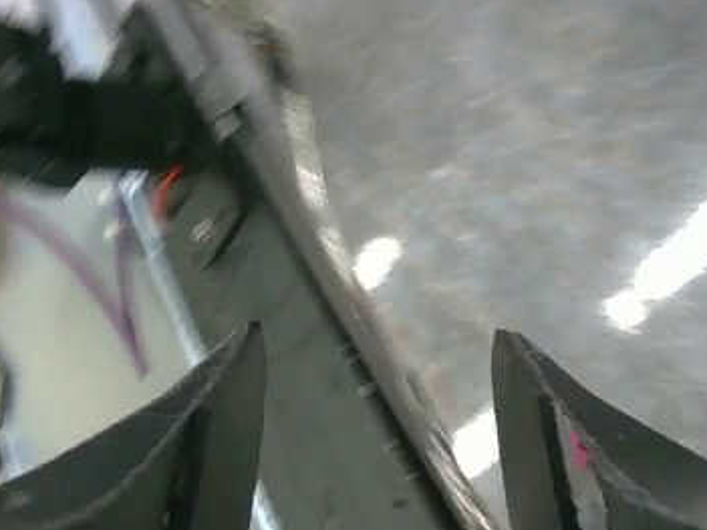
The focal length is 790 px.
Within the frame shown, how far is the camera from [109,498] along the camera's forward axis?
0.076 meters

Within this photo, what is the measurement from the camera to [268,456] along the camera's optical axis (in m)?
0.453

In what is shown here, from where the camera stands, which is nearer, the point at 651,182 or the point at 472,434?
the point at 651,182

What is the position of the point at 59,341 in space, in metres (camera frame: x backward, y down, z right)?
(-0.693, 0.066, -0.254)

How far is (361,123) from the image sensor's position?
38.6 cm

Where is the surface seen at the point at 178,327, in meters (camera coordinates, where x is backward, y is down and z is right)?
(-0.529, 0.041, -0.115)

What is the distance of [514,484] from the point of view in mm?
124

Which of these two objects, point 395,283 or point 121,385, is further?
point 121,385

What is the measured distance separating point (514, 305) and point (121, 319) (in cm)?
36.1

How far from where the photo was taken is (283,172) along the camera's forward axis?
43.8cm

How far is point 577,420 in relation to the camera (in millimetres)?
98

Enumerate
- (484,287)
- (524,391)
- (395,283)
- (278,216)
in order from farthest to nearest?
(278,216)
(395,283)
(484,287)
(524,391)

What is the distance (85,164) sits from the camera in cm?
45.7

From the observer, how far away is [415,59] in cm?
35.6

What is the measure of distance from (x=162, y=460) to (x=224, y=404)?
0.022 meters

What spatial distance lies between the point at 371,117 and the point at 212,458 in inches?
11.63

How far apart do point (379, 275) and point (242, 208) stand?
11.8 centimetres

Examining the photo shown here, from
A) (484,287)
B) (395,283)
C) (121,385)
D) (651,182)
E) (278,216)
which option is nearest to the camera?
(651,182)

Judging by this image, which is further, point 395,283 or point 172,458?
point 395,283

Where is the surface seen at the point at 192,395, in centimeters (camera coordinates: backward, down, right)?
(-11.2, 1.8, -2.2)

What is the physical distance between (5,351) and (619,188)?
2.279ft

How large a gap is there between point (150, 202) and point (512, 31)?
315mm

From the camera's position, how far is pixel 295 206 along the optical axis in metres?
0.432
